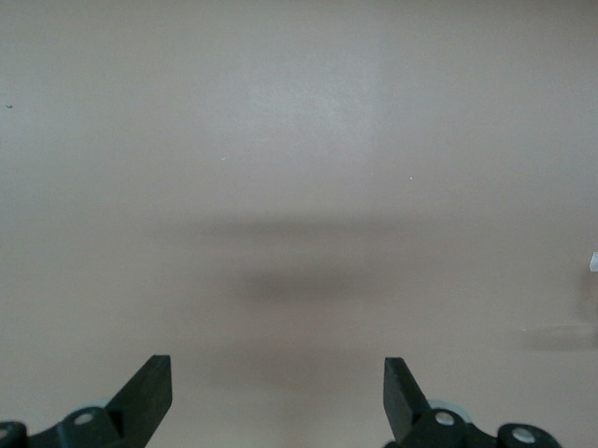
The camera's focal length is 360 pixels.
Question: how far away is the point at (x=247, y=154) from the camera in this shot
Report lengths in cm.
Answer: 52.3

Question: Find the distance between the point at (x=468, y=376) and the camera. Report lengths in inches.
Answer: 23.1

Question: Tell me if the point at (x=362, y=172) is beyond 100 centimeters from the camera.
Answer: No

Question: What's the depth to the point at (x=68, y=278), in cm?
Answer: 56.2

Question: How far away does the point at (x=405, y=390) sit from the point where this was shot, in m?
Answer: 0.121

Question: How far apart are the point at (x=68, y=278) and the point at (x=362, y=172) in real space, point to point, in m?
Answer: 0.482

